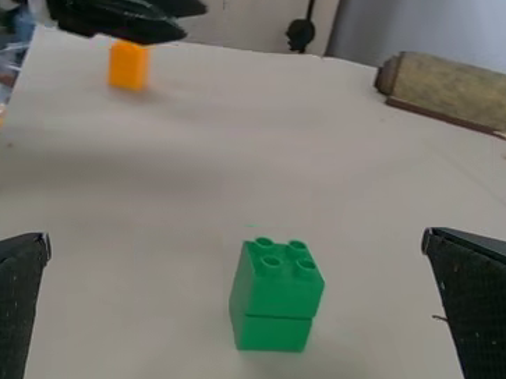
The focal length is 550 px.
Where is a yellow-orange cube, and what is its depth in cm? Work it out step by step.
Pixel: (128, 64)
Opposite edges: (107, 65), (148, 67)
Size in the image = sqrt((148 - 107)**2 + (67 - 65)**2) = 41 px
True size ~ 3.9 cm
Distance = focal length * true size / size in the image = 550 * 3.9 / 41 = 52.3 cm
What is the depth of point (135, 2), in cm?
35.7
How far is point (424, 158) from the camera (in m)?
0.505
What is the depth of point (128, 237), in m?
0.305
